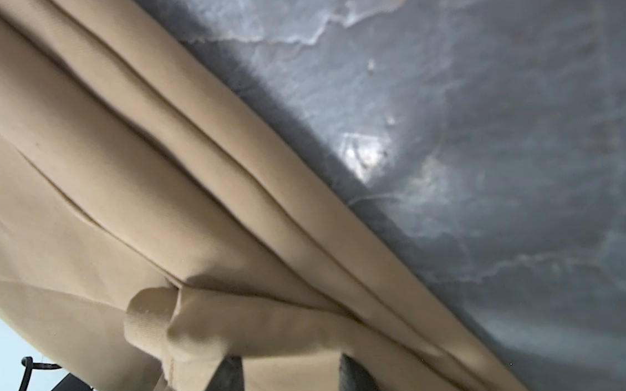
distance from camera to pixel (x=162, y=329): 11.7 centimetres
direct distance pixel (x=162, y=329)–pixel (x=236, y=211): 5.3 centimetres
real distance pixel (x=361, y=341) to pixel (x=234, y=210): 4.0 centimetres
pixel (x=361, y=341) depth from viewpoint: 8.7 centimetres
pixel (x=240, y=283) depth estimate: 9.6 centimetres
